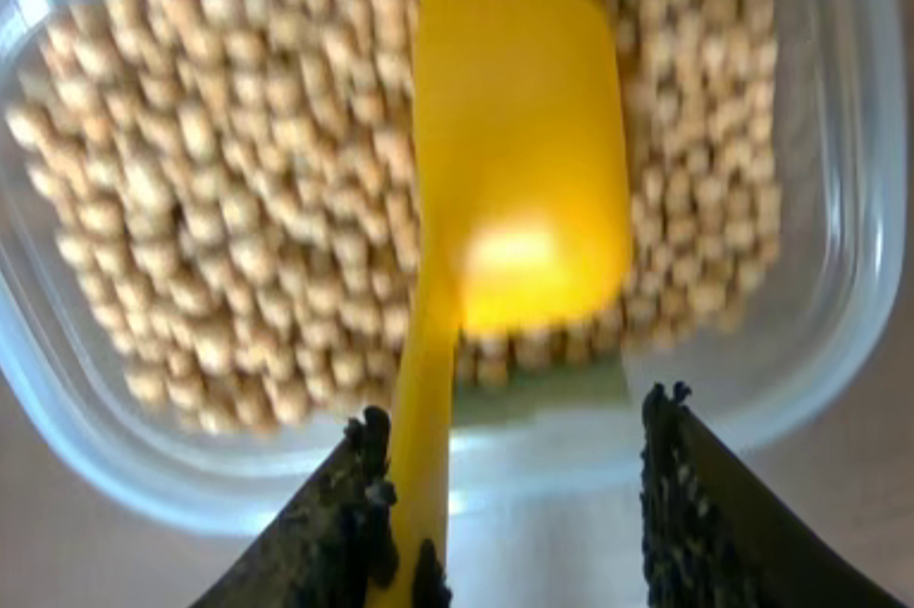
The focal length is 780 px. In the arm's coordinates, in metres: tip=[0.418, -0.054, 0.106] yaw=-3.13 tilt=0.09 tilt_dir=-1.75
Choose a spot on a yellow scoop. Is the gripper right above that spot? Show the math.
Yellow scoop: pixel (519, 106)
Going straight down, the gripper lands at: (495, 342)
Error right in the picture ≈ 0.003 m
Error up in the picture ≈ 0.038 m
Picture right, in the arm's axes = (cos(yaw), sin(yaw)) = (cos(-3.13), sin(-3.13)) = (-1.000, -0.012)
Picture up, in the arm's axes = (-sin(yaw), cos(yaw)) = (0.012, -1.000)
Move = error right × picture right + error up × picture up = 0.003 × (-1.000, -0.012) + 0.038 × (0.012, -1.000) = (-0.003, -0.038) m
New position = tip + move = (0.418, -0.054) + (-0.003, -0.038) = (0.415, -0.092) m
Length of the move = √((-0.003)² + (-0.038)²) = 0.038 m
Lined up (within 0.02 m)? 0.038 ≥ 0.02, so no
